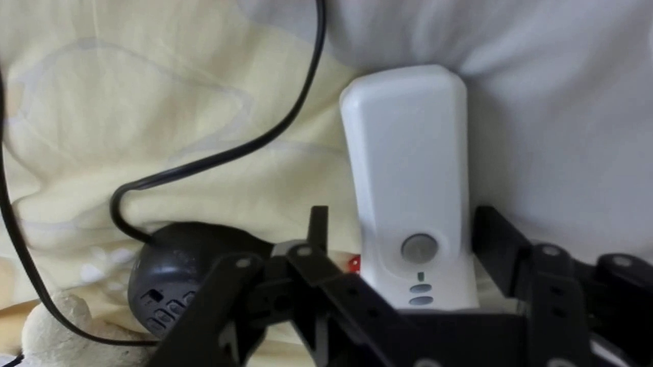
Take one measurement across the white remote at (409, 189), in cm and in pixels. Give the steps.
Physical size ≈ 4.4 cm
Endpoints: (355, 193), (468, 186)
Size in pixels = sqrt((468 - 355)^2 + (193 - 186)^2) = 113 px
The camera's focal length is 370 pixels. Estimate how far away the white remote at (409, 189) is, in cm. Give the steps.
Distance from the camera = focal length * physical size / size in pixels = 370 * 4.4 / 113 = 14.4 cm
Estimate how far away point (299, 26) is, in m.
0.14
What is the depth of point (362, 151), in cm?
14.4
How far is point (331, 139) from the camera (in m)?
0.16
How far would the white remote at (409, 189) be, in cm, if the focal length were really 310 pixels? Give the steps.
Distance from the camera = focal length * physical size / size in pixels = 310 * 4.4 / 113 = 12.1 cm
